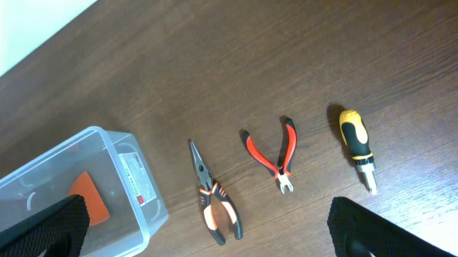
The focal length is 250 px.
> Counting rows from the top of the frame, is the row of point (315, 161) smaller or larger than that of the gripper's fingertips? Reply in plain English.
The row number is smaller for point (315, 161).
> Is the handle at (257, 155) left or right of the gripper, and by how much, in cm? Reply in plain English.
Taken left-right from the claw, the handle at (257, 155) is located 7.3 cm to the right.
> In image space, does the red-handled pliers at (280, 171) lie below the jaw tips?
No.
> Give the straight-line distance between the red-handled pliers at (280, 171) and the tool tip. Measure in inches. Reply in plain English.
The straight-line distance between the gripper tips and the red-handled pliers at (280, 171) is 11.9 in.
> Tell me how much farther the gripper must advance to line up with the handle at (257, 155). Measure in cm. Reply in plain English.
Ignoring sideways offset, the handle at (257, 155) is ahead of the fingertips along the tool axis by 24.8 cm.
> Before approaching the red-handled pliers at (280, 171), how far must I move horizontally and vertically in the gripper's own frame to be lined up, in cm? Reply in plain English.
The sideways and vertical offset from the gripper's axis to the red-handled pliers at (280, 171) is 10.6 cm to the right and 15.7 cm down.
